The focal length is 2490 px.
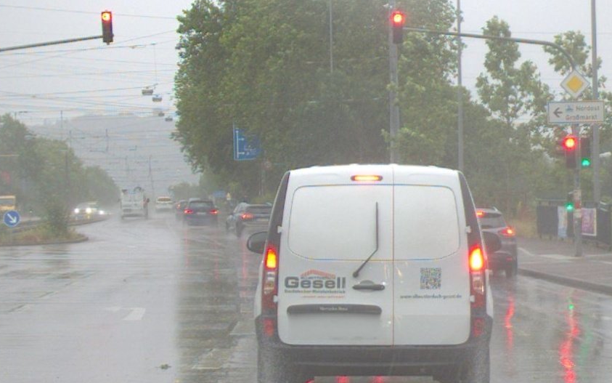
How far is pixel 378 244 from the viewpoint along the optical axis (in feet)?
58.0

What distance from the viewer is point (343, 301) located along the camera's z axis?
58.0ft

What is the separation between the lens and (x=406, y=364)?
694 inches

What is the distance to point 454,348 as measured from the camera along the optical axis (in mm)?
17603

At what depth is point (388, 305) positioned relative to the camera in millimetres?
17593

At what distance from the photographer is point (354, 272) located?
17.7 metres

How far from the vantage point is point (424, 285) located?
696 inches

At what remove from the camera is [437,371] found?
17851 millimetres
